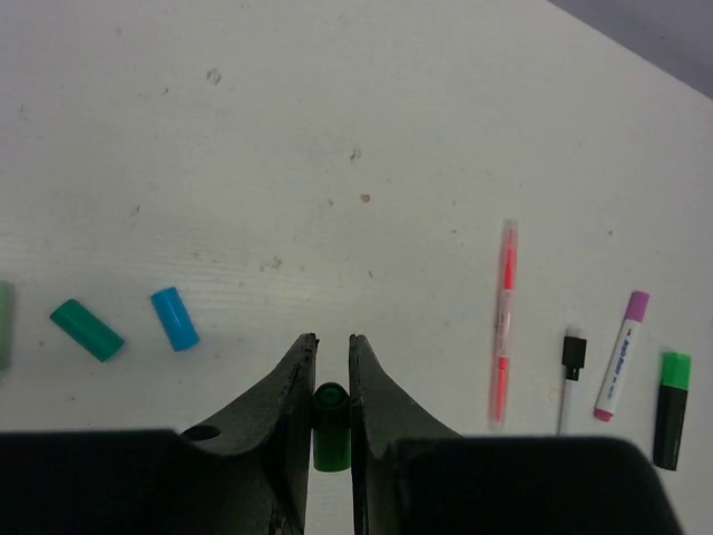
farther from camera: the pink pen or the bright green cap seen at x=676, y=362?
The bright green cap

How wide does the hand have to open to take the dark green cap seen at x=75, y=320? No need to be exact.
13 mm

